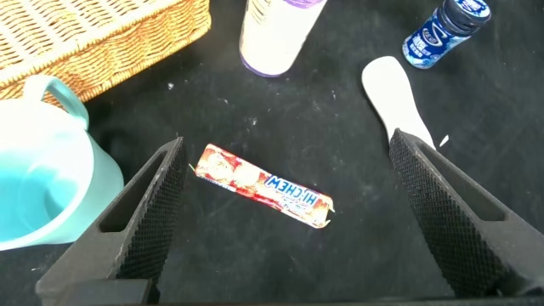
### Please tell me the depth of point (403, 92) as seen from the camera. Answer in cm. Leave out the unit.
30.0

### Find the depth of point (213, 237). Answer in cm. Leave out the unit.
23.9

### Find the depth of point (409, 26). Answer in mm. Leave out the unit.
373

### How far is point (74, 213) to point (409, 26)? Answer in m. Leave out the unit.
0.427

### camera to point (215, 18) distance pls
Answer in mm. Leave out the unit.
308

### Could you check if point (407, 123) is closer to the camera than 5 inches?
no

